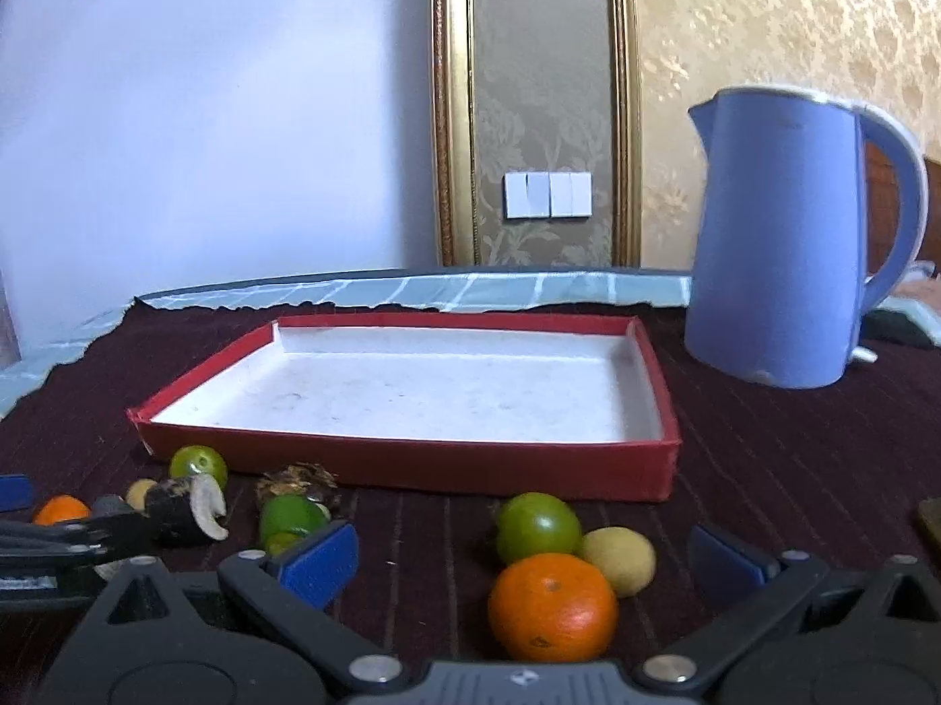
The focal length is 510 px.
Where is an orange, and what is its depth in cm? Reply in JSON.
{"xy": [552, 609], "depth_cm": 15.0}
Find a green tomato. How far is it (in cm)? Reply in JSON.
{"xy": [537, 523], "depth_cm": 18.9}
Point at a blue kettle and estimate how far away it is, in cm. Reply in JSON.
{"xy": [780, 298], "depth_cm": 33.3}
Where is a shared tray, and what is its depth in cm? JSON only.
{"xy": [436, 402], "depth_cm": 33.3}
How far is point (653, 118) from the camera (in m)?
0.950
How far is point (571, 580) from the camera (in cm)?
15.7
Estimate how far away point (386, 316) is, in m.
0.408
